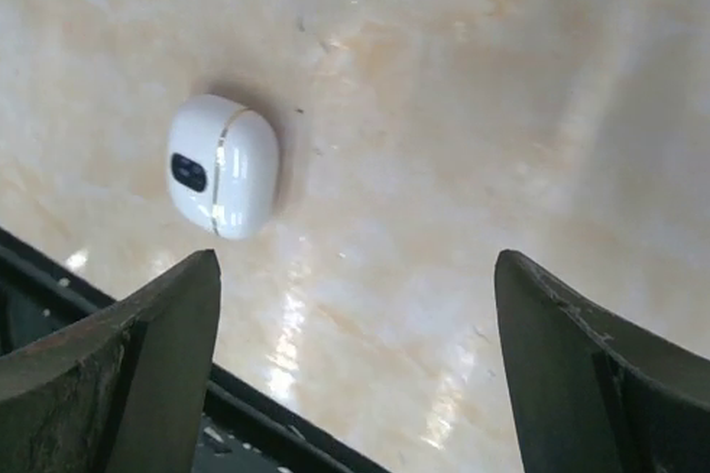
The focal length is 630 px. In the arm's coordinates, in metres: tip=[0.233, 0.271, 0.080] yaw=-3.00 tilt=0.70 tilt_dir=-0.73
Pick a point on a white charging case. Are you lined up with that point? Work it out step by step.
White charging case: pixel (223, 158)
Going straight down, the gripper lands at: (463, 173)
Offset right in the picture ≈ -0.082 m
Offset up in the picture ≈ 0.000 m
Picture right, in the arm's axes = (cos(yaw), sin(yaw)) = (cos(-3.00), sin(-3.00)) = (-0.990, -0.141)
Picture up, in the arm's axes = (-sin(yaw), cos(yaw)) = (0.141, -0.990)
Move = offset right × picture right + offset up × picture up = -0.082 × (-0.990, -0.141) + 0.000 × (0.141, -0.990) = (0.081, 0.012) m
Target = tip + move = (0.233, 0.271) + (0.081, 0.012) = (0.314, 0.283) m
Length of the move = √(0.081² + 0.012²) = 0.082 m
Lined up (within 0.02 m)? 0.082 ≥ 0.02, so no
